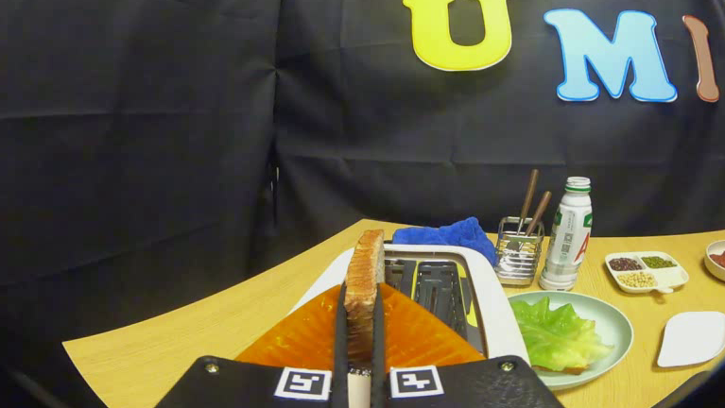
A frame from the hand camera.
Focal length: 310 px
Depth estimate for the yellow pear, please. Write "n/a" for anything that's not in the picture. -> n/a
Who is nearer to the camera, pixel (185, 141) or the bottle? Write "n/a" for anything that's not in the picture. -> Pretty sure it's the bottle.
